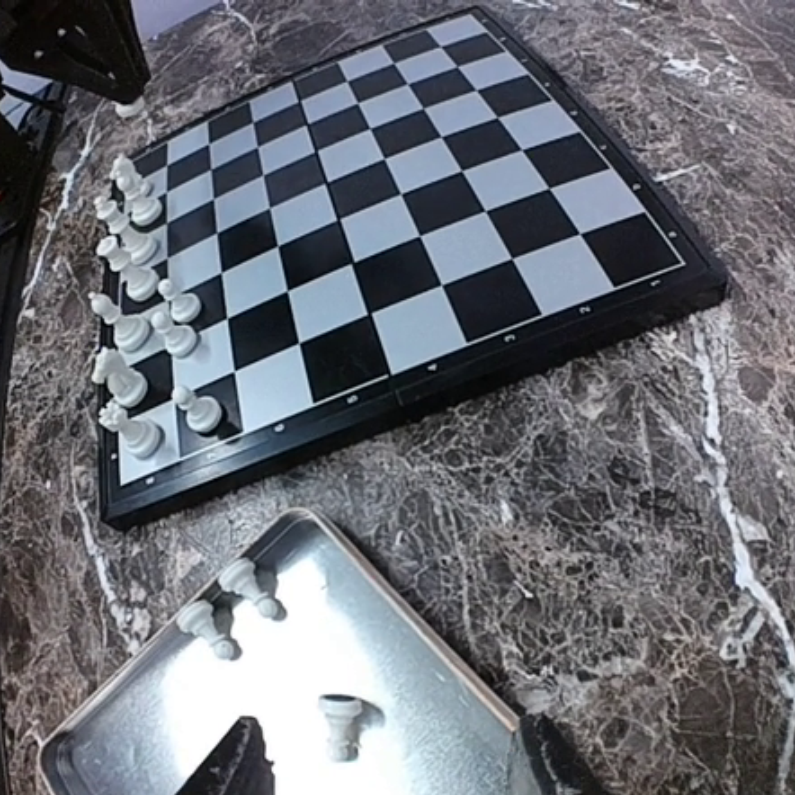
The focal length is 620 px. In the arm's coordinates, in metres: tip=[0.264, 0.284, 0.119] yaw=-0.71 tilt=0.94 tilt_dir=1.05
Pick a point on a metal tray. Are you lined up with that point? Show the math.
Metal tray: at (423, 792)
Where the gripper would land if it went straight down: (476, 733)
Gap right in the picture ≈ -0.019 m
Gap up in the picture ≈ -0.020 m
Picture right, in the arm's axes = (cos(yaw), sin(yaw)) = (cos(-0.71), sin(-0.71)) = (0.758, -0.652)
Picture up, in the arm's axes = (-sin(yaw), cos(yaw)) = (0.652, 0.758)
Move = gap right × picture right + gap up × picture up = -0.019 × (0.758, -0.652) + (-0.020) × (0.652, 0.758) = (-0.027, -0.003) m
New position = tip + move = (0.264, 0.284) + (-0.027, -0.003) = (0.237, 0.281) m
Length of the move = √((-0.027)² + (-0.003)²) = 0.027 m
Lined up (within 0.02 m)? 0.027 ≥ 0.02, so no
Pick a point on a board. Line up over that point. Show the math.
Board: at (401, 229)
Where the gripper would land if it went straight down: (476, 733)
Gap right in the picture ≈ -0.018 m
Gap up in the picture ≈ 0.209 m
Picture right, in the arm's axes = (cos(yaw), sin(yaw)) = (cos(-0.71), sin(-0.71)) = (0.758, -0.652)
Picture up, in the arm's axes = (-sin(yaw), cos(yaw)) = (0.652, 0.758)
Move = gap right × picture right + gap up × picture up = -0.018 × (0.758, -0.652) + 0.209 × (0.652, 0.758) = (0.123, 0.170) m
New position = tip + move = (0.264, 0.284) + (0.123, 0.170) = (0.387, 0.454) m
Length of the move = √(0.123² + 0.170²) = 0.210 m
Lined up before the move (within 0.02 m)? 0.210 ≥ 0.02, so no
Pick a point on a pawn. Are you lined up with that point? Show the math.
Pawn: at (178, 337)
Where the gripper would land if it went straight down: (476, 733)
Gap right in the picture ≈ -0.124 m
Gap up in the picture ≈ 0.169 m
Picture right, in the arm's axes = (cos(yaw), sin(yaw)) = (cos(-0.71), sin(-0.71)) = (0.758, -0.652)
Picture up, in the arm's axes = (-sin(yaw), cos(yaw)) = (0.652, 0.758)
Move = gap right × picture right + gap up × picture up = -0.124 × (0.758, -0.652) + 0.169 × (0.652, 0.758) = (0.016, 0.209) m
New position = tip + move = (0.264, 0.284) + (0.016, 0.209) = (0.280, 0.493) m
Length of the move = √(0.016² + 0.209²) = 0.210 m
Lined up (within 0.02 m)? 0.210 ≥ 0.02, so no
